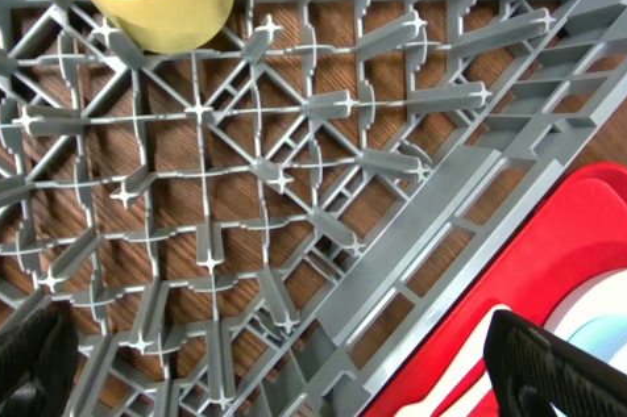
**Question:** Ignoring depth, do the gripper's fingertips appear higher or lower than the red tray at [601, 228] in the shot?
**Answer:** The gripper's fingertips are lower in the shot.

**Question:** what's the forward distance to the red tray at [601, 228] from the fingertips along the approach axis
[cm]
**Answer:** Something like 23.5 centimeters.

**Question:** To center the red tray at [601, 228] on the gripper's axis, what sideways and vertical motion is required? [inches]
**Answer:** It's 10.7 inches right and 4.8 inches down.

